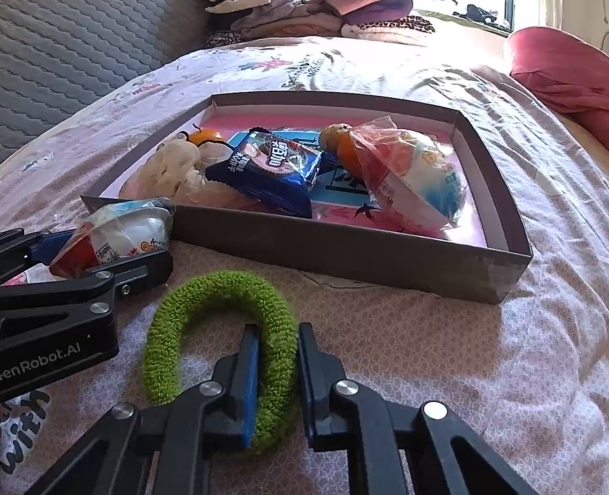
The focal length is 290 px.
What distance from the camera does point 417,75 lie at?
440mm

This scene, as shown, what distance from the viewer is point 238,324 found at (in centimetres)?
12.3

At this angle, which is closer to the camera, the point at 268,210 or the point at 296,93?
the point at 268,210

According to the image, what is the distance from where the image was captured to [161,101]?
0.408m

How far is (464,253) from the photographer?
0.395 feet

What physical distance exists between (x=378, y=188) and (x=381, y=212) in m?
0.028

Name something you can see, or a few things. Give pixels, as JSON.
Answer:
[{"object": "green ring", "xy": [226, 333]}]

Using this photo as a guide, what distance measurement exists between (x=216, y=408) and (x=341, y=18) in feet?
4.192

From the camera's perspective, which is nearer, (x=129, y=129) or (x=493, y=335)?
(x=493, y=335)

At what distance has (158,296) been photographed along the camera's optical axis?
0.140m

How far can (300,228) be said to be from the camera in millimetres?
137

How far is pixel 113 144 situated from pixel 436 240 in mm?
386

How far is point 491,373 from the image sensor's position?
10.5 cm

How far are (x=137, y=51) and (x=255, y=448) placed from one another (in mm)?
1133

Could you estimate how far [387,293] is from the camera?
143 mm

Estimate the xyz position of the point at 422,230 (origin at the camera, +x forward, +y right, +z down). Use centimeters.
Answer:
(15.1, 6.5, -1.0)

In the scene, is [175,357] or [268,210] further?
[268,210]

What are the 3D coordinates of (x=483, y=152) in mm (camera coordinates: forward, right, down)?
(197, 150, -79)
